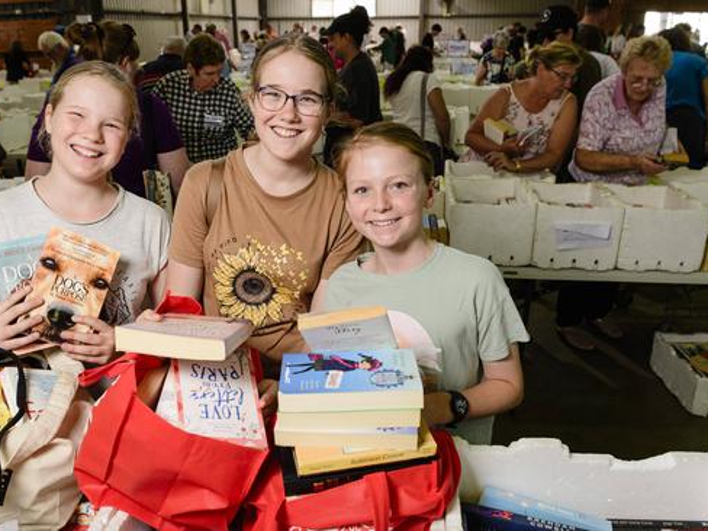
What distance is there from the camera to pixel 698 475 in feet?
4.29

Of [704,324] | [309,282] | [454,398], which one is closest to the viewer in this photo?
[454,398]

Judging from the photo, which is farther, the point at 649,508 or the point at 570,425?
the point at 570,425

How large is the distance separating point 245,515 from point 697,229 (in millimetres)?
2646

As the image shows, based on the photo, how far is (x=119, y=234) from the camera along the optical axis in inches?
59.1

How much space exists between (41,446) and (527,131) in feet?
9.76

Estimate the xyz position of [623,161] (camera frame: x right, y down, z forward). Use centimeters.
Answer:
(137, -53, 336)

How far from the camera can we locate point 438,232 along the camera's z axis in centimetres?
298

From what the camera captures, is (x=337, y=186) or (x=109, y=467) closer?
(x=109, y=467)

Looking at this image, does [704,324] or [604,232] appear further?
[704,324]

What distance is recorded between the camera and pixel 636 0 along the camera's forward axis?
6139 millimetres

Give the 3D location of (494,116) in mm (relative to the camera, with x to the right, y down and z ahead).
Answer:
(761, -813, 3539)

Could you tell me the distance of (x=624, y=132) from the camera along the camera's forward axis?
11.1 ft

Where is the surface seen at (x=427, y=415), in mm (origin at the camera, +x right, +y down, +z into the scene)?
(134, 278, 1190)

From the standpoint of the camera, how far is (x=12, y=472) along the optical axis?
107 centimetres

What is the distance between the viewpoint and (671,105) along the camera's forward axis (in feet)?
14.9

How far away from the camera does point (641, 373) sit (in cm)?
369

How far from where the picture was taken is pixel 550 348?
156 inches

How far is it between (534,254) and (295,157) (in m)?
1.92

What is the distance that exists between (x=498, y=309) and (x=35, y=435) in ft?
3.05

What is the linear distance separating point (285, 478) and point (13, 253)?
0.81 meters

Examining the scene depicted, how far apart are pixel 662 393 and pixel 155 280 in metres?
2.94

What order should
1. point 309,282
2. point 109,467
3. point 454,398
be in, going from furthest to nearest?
point 309,282 → point 454,398 → point 109,467
